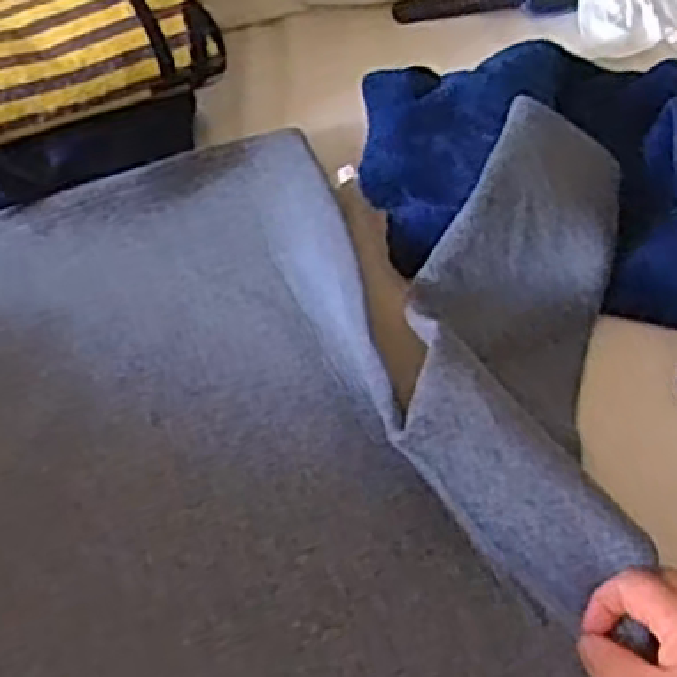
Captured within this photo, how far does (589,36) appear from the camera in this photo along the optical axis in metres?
0.842

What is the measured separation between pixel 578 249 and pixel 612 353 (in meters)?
0.072

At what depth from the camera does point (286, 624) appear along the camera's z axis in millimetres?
546

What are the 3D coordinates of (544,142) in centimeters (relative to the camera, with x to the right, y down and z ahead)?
(13.1, -12.4, 65.1)

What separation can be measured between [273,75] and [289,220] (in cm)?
17.2

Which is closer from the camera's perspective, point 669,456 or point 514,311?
point 669,456

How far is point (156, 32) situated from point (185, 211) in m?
0.119

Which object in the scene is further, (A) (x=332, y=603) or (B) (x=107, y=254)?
(B) (x=107, y=254)

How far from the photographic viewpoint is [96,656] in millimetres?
520

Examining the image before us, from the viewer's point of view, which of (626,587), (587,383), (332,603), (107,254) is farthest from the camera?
(107,254)

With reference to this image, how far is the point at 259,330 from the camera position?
0.667 metres

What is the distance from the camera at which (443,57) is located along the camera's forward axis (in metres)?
0.858

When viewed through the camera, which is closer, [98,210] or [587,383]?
[587,383]

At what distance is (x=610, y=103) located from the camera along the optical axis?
2.448 ft

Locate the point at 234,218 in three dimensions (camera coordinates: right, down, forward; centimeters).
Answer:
(-6.9, -8.2, 72.8)

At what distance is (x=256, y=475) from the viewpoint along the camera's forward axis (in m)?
0.599

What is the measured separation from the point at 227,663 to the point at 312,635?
1.71 inches

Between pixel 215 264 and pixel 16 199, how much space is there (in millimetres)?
134

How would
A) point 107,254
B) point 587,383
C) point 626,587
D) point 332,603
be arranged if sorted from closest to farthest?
point 626,587
point 332,603
point 587,383
point 107,254

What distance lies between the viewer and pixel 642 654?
0.496 m

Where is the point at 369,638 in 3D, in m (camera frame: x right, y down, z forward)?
(0.017, 0.151, 0.542)

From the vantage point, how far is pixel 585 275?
655mm

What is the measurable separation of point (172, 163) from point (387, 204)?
0.540ft
